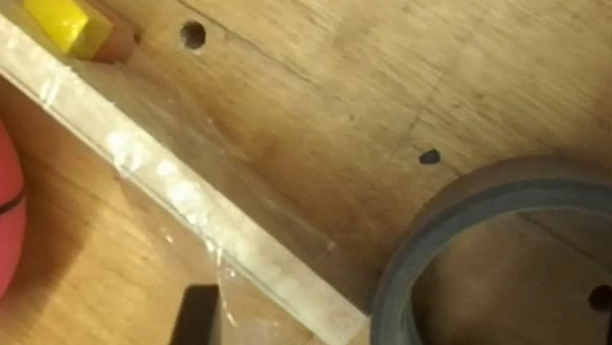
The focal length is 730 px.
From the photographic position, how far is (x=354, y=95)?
0.24 metres

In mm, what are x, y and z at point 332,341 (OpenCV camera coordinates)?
(7, 47, 199)

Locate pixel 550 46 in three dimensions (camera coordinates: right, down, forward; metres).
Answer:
(0.073, -0.037, 0.223)

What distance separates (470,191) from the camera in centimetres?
19.9

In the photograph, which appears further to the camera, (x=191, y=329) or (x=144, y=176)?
(x=144, y=176)

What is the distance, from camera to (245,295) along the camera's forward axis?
0.26 metres

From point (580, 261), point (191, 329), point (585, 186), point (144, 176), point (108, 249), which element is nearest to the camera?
point (191, 329)

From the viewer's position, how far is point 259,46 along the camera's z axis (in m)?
0.24

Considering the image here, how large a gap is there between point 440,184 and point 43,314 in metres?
0.16

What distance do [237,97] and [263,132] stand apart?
0.048 ft

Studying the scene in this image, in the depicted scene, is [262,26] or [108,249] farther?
[108,249]

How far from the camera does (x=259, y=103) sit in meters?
0.25

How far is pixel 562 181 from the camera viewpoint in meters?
0.18

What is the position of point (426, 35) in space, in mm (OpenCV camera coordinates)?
(37, -43, 231)

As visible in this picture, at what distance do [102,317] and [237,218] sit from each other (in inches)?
4.21

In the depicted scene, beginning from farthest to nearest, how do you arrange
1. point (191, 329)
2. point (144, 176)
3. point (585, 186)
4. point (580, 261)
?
point (580, 261) → point (144, 176) → point (585, 186) → point (191, 329)

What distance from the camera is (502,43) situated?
22.6cm

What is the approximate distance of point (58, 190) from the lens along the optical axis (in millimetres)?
271

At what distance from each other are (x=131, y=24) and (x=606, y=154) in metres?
0.16

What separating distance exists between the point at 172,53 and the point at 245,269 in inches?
3.57

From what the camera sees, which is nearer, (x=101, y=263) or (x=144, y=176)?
(x=144, y=176)

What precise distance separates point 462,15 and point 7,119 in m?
0.17

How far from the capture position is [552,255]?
233 mm
